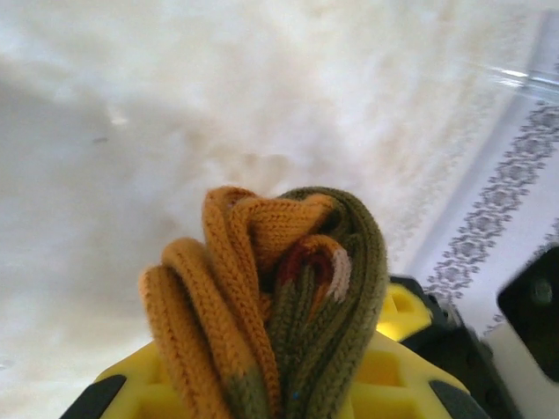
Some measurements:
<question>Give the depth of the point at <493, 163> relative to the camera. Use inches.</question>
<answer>roughly 28.3 in</answer>
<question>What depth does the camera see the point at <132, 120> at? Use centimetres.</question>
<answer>roughly 10.9 cm</answer>
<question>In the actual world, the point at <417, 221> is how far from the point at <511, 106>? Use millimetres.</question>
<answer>roughly 388 mm</answer>
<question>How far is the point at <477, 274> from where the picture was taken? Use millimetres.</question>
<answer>roughly 686 mm</answer>
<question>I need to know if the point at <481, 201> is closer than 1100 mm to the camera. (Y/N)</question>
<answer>Y</answer>
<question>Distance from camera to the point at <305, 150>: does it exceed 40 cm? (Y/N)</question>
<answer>N</answer>
